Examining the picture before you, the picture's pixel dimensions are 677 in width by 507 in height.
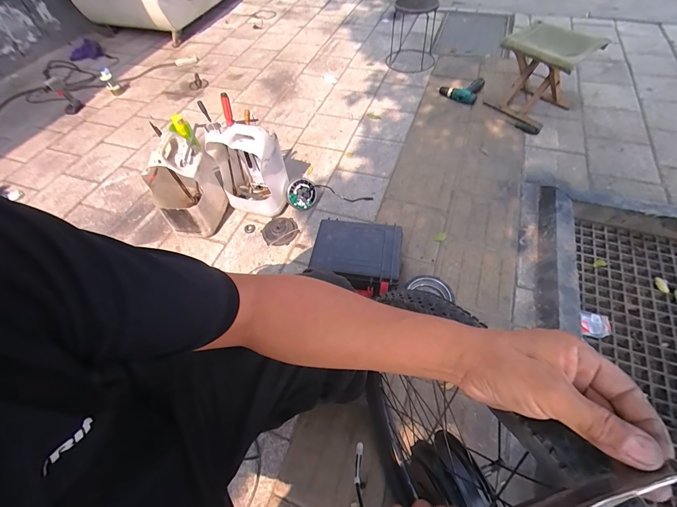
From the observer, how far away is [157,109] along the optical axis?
5.261 feet

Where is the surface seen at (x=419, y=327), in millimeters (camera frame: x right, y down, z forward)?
(78, 71, 292)

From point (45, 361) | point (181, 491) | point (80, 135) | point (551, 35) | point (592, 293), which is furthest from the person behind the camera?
point (80, 135)

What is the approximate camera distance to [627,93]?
4.589ft

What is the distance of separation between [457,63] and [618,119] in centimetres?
82.3

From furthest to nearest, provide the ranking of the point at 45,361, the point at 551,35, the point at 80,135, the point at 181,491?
the point at 80,135, the point at 551,35, the point at 181,491, the point at 45,361

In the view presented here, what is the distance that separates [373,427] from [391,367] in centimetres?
57.9

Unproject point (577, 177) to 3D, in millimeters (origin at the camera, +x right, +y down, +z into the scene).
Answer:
(914, -291, 1165)

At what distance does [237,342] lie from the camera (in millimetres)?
337

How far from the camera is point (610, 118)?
4.357 ft

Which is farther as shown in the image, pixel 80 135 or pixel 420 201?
pixel 80 135

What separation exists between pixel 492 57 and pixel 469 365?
2012 millimetres

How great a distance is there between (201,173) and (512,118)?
135.6 cm

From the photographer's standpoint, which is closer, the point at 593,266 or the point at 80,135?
the point at 593,266

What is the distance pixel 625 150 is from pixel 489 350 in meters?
1.481

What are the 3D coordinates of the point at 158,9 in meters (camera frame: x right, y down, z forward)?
(-1.181, -1.606, 1.999)

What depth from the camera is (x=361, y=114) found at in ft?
4.936

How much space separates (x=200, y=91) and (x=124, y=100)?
1.414 feet

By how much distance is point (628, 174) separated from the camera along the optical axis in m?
1.149

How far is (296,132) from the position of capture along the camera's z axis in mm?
1450

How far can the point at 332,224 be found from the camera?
100.1 cm

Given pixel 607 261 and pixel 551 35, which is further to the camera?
pixel 551 35

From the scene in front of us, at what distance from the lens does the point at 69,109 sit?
1625mm
